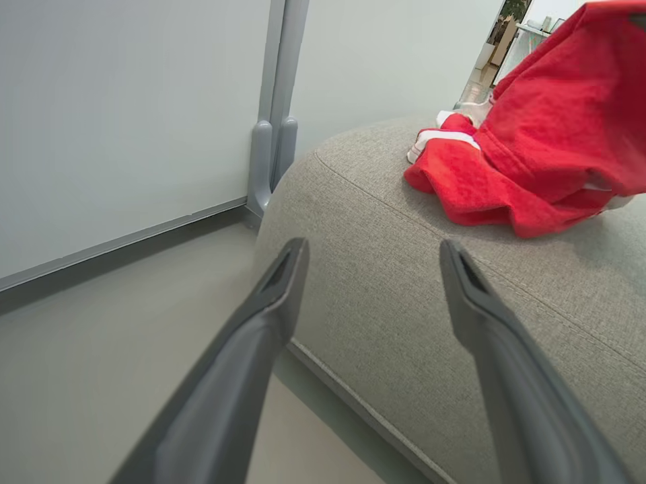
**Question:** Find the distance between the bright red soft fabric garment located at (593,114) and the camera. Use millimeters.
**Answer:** Around 243 mm.

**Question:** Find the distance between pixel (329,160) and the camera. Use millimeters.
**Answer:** Around 340 mm.

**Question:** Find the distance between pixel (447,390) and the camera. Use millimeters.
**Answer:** Around 276 mm.

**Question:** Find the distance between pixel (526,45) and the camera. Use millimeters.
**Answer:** Around 2991 mm.

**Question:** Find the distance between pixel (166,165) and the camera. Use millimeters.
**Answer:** Around 512 mm.

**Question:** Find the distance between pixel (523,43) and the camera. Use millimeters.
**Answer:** Around 3049 mm.

